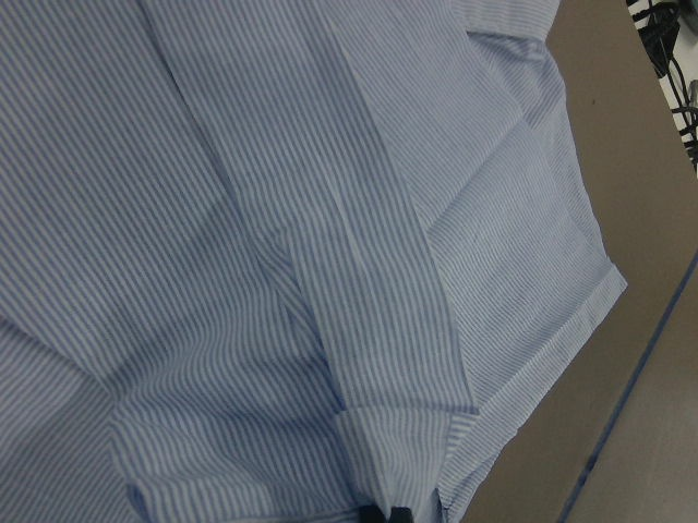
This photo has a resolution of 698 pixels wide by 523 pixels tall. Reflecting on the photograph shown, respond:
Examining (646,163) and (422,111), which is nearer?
(422,111)

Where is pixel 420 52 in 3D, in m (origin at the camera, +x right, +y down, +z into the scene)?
(0.037, -0.112, 0.267)

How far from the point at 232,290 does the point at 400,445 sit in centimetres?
8.9

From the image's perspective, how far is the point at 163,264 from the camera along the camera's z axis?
0.198 m

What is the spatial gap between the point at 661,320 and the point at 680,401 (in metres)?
0.097

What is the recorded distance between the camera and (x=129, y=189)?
0.628 feet

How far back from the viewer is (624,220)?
0.395 m

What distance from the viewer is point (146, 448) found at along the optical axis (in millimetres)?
189

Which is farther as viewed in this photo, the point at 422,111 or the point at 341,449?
the point at 422,111

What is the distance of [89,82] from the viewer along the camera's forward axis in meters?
0.183

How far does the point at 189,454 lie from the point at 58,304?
0.073m

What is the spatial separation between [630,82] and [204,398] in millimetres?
378

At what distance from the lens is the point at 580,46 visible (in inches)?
13.61

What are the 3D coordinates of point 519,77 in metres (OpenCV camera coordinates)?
(0.105, -0.115, 0.312)

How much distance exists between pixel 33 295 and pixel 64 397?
0.040 meters

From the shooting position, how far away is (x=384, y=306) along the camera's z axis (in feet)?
0.647

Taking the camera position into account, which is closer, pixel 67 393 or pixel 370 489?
pixel 370 489

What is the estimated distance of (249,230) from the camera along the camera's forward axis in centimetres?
20.3

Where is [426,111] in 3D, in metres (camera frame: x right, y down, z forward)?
(0.042, -0.083, 0.274)

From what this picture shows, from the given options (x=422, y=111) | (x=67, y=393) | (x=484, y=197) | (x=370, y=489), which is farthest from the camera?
(x=484, y=197)

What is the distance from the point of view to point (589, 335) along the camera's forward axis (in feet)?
1.250

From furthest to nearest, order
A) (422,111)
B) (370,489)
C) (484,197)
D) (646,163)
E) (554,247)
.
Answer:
(646,163), (554,247), (484,197), (422,111), (370,489)

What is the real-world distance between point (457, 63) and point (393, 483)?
0.222m
